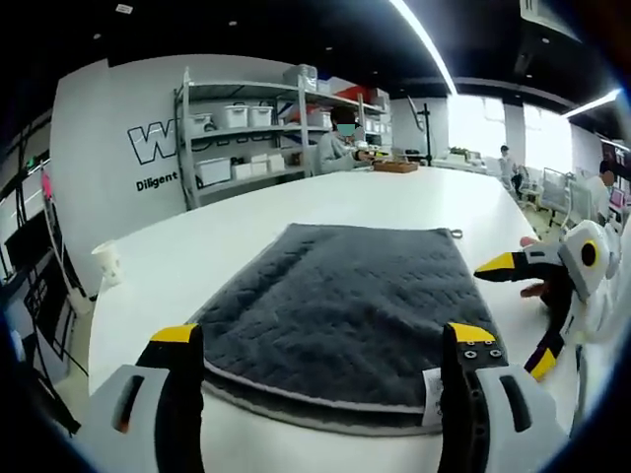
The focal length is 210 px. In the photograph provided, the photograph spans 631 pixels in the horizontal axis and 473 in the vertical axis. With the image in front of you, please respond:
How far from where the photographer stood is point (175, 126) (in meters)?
1.777

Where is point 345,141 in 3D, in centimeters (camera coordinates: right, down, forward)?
(23.9, -87.1, 178.7)

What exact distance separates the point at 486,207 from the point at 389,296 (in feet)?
2.049

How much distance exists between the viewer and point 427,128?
195.3 cm

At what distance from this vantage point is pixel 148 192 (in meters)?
1.745

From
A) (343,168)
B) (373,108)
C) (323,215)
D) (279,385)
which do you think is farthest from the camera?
(373,108)

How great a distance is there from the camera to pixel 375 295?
238mm

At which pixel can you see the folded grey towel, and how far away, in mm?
(345,305), 226 mm

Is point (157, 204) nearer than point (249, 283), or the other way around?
point (249, 283)

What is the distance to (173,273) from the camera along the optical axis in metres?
0.328

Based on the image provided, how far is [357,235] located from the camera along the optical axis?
0.400 m

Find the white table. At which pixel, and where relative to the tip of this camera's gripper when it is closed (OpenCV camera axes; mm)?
(296, 202), offset (-80, -168, 604)

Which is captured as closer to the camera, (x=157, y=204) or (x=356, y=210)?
(x=356, y=210)

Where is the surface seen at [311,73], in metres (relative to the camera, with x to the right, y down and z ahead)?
(-0.123, -2.326, 2.335)

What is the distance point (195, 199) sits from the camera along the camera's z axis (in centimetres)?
173.7

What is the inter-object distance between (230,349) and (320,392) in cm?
9.6

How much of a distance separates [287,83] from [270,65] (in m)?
0.540

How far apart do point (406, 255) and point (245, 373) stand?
0.923 feet

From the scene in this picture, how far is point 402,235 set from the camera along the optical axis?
388mm
